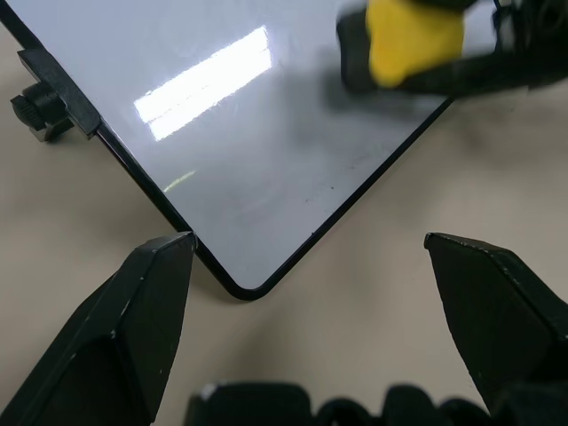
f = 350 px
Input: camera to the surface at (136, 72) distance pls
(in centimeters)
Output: Around 11 cm
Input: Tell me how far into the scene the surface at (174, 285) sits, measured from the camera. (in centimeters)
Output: Around 8 cm
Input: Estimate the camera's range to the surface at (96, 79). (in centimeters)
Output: Around 11 cm
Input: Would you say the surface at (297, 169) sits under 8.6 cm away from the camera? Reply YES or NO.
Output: NO
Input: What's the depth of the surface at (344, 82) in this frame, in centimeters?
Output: Around 14 cm
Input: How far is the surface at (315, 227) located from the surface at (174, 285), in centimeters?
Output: Around 7 cm
